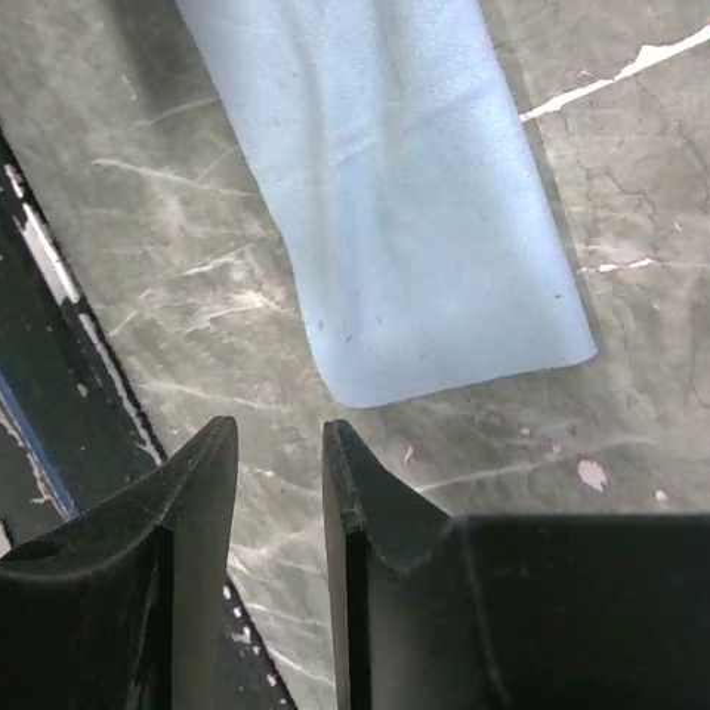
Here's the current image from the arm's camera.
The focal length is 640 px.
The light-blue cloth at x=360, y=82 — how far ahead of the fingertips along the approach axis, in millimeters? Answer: 58 mm
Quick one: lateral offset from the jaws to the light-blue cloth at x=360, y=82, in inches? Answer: 0.7 in to the right
